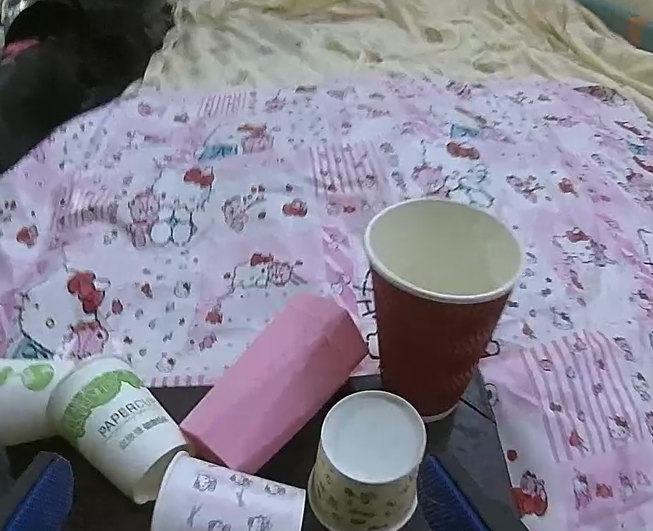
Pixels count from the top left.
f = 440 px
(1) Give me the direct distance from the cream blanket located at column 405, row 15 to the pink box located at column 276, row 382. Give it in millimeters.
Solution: ~1160 millimeters
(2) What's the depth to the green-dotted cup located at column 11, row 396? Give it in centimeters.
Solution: ~22.7 centimeters
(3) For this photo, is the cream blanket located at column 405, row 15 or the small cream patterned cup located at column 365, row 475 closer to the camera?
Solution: the small cream patterned cup
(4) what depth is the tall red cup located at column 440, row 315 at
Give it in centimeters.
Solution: ~20.2 centimeters
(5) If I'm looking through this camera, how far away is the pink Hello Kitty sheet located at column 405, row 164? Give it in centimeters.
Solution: ~50.6 centimeters
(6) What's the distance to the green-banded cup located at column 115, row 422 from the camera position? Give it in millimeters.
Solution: ~218 millimeters
